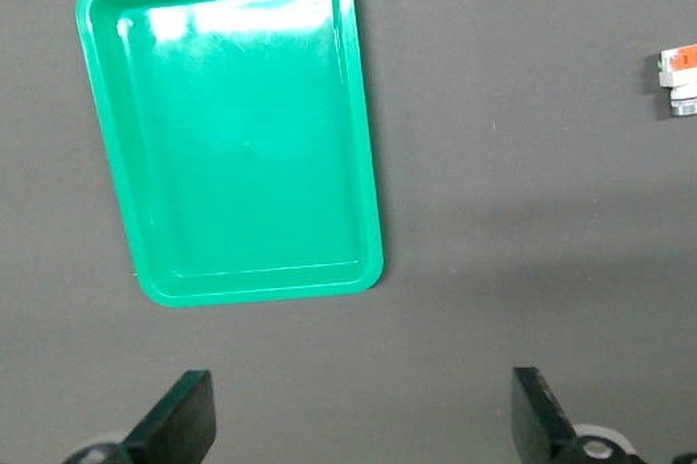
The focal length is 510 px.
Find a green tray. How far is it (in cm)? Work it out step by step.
Location: (226, 78)
Opposite edges: (107, 148), (366, 118)
Size in the image = √((366 - 107)² + (148 - 118)²) = 261 px
Physical size ≈ 26.0 cm
Depth = focal length · physical size / size in the image = 510 · 26.0 / 261 = 50.8 cm
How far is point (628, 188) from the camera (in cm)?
53.1
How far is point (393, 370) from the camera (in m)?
0.593
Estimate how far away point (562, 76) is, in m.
0.506
